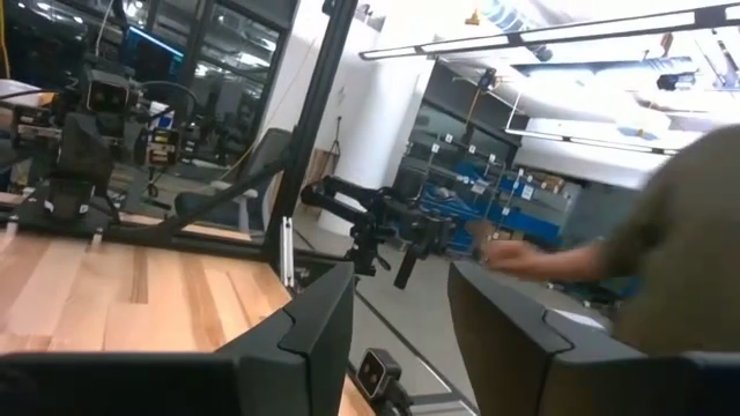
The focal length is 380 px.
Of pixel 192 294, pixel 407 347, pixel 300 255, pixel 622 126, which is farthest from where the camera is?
pixel 622 126

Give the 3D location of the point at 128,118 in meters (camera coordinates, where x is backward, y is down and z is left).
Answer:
(-0.524, -0.132, 0.344)

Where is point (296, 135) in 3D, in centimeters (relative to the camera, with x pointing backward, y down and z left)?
(-77.1, -15.7, 15.7)

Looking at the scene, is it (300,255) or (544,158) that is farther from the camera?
(544,158)

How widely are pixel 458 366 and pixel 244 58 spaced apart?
400.3cm

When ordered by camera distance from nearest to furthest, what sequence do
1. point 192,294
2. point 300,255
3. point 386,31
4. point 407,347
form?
point 192,294
point 300,255
point 407,347
point 386,31

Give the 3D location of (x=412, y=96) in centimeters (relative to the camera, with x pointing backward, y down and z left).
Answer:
(-465.8, -143.8, -49.0)

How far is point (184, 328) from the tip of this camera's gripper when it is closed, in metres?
0.47

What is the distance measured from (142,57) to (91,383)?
356.9 cm

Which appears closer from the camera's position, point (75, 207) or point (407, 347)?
point (75, 207)

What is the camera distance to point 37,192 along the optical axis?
630mm

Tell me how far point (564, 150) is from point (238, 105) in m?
4.46

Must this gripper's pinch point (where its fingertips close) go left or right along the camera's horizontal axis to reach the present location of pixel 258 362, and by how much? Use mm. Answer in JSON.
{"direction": "left", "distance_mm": 22}

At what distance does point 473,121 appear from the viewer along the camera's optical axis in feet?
17.71

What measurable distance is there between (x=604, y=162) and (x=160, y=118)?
581.3cm

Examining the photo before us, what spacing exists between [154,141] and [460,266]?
1.903 feet

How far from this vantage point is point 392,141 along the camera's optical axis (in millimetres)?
4689

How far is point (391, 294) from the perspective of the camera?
11.934 ft

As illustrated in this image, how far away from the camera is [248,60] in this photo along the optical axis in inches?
173.46

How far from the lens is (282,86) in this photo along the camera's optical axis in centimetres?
457.6

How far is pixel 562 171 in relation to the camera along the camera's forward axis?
5.39m

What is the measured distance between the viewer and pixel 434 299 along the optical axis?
3851 millimetres

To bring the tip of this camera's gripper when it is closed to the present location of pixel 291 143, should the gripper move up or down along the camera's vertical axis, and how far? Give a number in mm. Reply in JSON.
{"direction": "up", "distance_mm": 160}

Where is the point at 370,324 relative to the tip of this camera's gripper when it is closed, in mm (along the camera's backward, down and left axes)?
(-2771, 843, 27)

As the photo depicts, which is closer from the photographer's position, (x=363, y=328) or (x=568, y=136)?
(x=363, y=328)

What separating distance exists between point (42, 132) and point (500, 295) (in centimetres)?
59.1

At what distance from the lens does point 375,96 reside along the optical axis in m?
4.55
